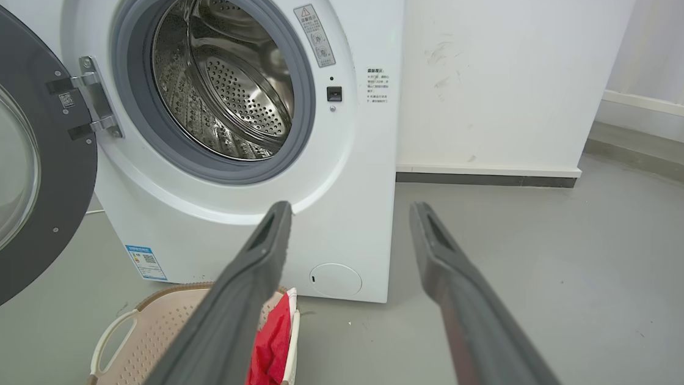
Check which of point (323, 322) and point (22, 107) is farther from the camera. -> point (323, 322)
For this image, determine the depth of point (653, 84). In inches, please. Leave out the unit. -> 48.9
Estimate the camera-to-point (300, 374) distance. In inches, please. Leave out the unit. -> 22.8
